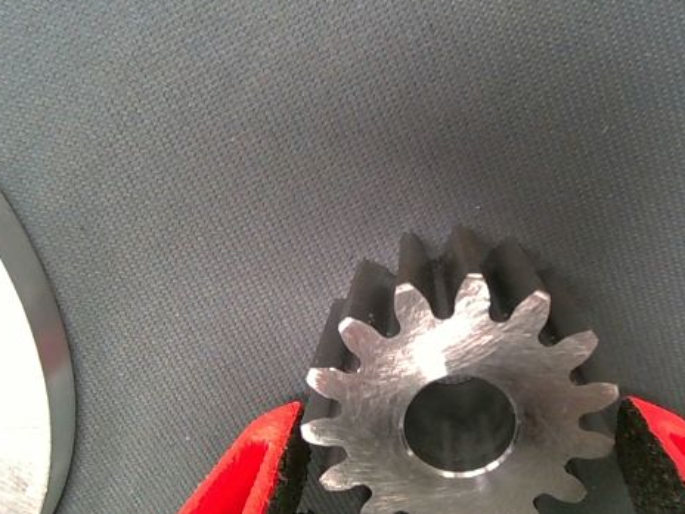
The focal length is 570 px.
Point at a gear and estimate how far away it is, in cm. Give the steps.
Pixel: (461, 409)
Edge pixels: (329, 490), (563, 311)
Size in the image = sqrt((563 - 329)**2 + (490 - 311)**2) = 295 px
Actual size ~ 4.3 cm
Depth = focal length * actual size / size in the image = 570 * 4.3 / 295 = 8.3 cm
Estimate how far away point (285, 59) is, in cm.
8.2
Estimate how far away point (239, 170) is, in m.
0.09
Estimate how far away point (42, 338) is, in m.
0.09
